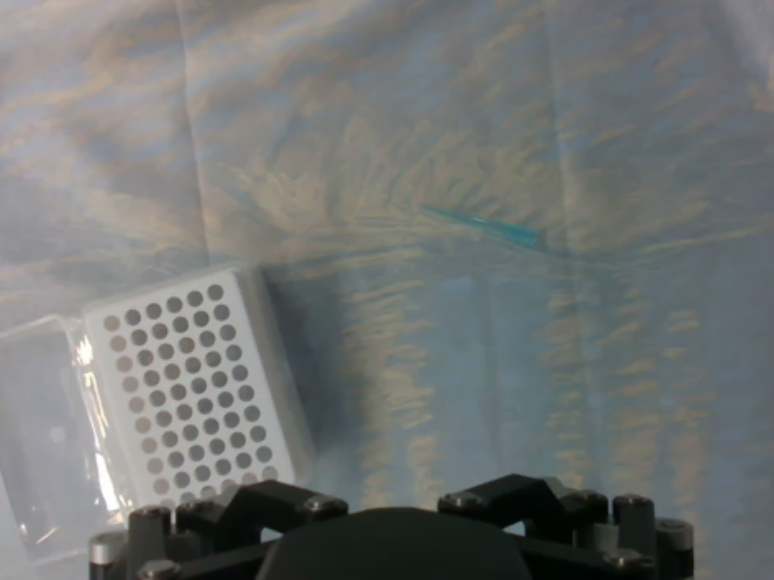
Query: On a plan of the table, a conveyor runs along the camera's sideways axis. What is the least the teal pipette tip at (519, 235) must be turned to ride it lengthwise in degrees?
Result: 18
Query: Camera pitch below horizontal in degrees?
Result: 89
